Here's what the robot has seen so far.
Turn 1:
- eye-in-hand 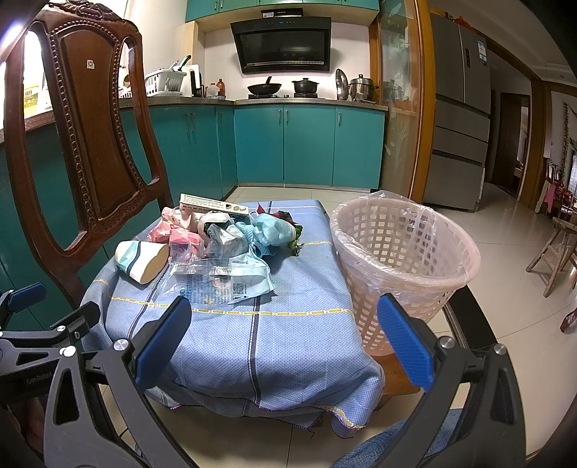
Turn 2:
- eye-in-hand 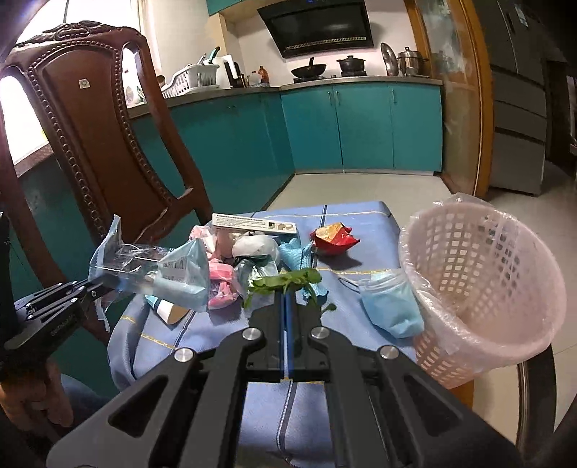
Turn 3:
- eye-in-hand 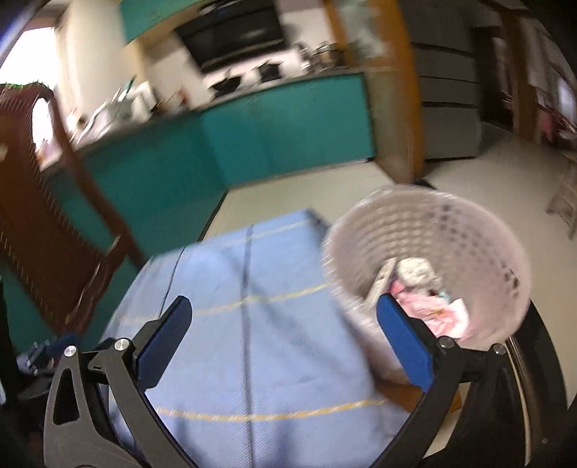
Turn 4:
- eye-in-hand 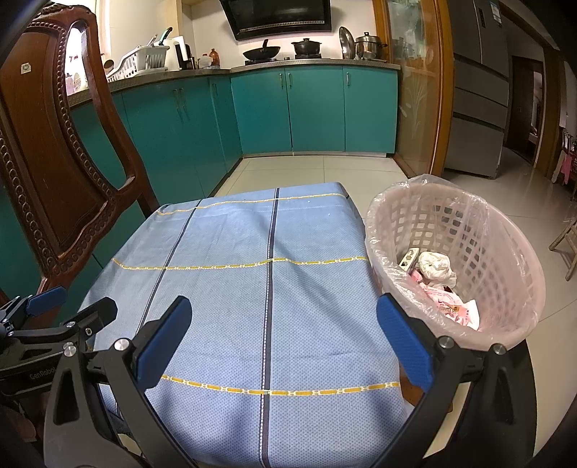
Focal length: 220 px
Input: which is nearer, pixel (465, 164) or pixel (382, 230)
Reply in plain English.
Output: Pixel (382, 230) is closer.
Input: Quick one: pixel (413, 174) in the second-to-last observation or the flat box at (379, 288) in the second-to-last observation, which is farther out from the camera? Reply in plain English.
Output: Pixel (413, 174) in the second-to-last observation is deeper.
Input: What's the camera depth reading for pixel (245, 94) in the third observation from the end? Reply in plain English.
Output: It's roughly 44.6 inches from the lens.
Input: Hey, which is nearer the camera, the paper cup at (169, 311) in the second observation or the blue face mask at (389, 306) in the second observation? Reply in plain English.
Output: The nearer one is the blue face mask.
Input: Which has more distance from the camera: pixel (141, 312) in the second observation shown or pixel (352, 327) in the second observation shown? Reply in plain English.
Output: Pixel (141, 312) in the second observation shown is further away.
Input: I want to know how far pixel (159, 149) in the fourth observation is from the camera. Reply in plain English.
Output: It's about 30.6 inches away.
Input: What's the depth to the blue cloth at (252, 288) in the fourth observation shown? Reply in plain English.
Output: 9.9 inches or so.
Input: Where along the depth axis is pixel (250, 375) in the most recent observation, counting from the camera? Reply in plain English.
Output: Around 6.8 inches.
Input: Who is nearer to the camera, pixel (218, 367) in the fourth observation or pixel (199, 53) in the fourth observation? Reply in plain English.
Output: pixel (218, 367) in the fourth observation
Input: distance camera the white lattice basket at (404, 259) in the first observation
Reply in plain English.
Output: It's roughly 19.0 inches from the lens.
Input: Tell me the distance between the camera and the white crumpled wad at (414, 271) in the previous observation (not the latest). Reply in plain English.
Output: Close to 12.9 inches.
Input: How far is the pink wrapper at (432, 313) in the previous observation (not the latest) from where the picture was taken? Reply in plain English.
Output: 10.2 inches or so.
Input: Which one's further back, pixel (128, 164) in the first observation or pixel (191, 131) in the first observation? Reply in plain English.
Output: It's pixel (191, 131) in the first observation.
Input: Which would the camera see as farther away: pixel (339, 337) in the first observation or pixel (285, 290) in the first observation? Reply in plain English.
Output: Farther: pixel (285, 290) in the first observation
